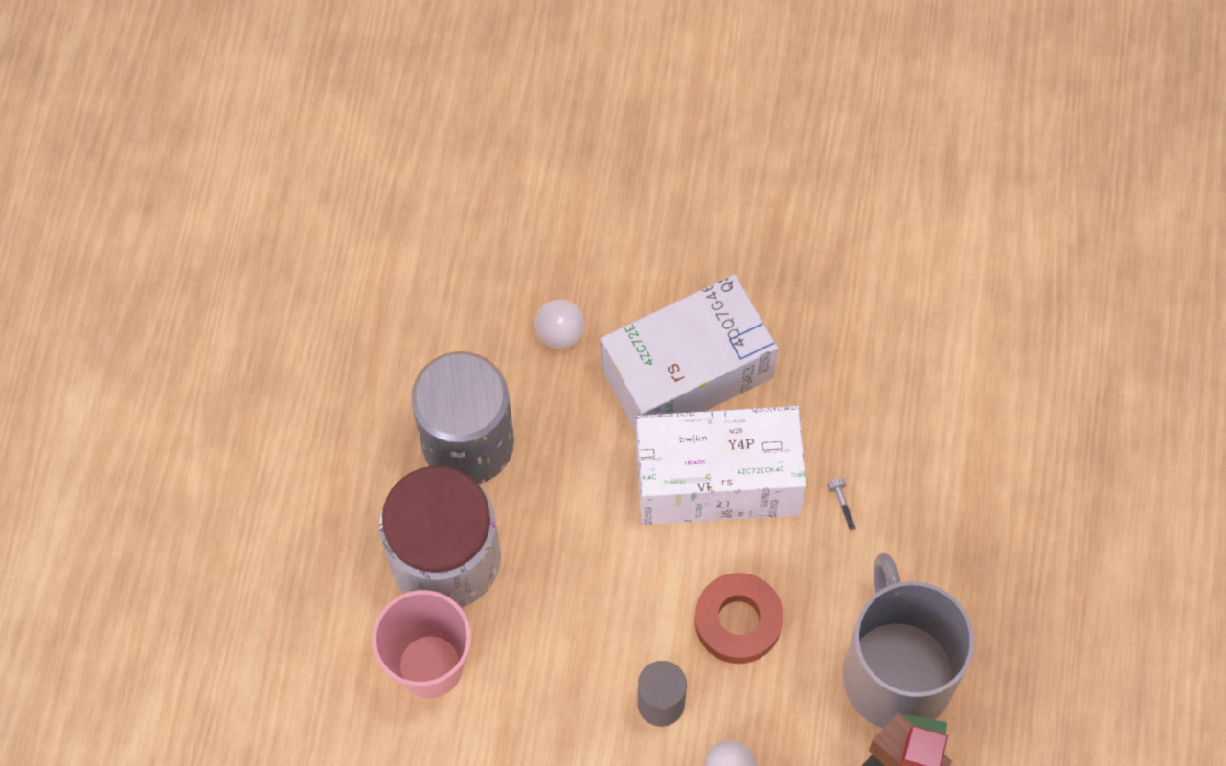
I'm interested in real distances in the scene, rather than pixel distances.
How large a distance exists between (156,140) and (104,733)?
50.9 cm

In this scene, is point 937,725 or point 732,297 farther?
point 732,297

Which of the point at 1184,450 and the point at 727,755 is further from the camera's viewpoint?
the point at 1184,450

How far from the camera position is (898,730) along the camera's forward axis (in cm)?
170.8

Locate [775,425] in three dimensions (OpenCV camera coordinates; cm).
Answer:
(12.5, 3.3, 185.1)

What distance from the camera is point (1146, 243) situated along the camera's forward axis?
78.16 inches

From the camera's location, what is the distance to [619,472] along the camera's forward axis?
6.284 ft

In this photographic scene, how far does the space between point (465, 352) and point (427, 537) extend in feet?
0.495

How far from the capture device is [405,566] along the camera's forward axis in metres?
1.792

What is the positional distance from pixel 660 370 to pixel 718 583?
0.172 m

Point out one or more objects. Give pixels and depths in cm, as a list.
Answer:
- box (690, 353): 188.1 cm

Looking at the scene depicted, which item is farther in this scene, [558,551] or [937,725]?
[558,551]

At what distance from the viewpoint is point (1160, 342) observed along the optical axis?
195.3 cm

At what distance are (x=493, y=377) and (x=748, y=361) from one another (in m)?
0.204

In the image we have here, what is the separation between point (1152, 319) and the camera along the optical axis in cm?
196.1

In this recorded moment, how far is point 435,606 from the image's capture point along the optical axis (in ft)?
5.941

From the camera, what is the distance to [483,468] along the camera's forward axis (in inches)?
73.97

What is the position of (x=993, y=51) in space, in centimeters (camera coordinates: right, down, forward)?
(32.6, -28.4, 205.2)
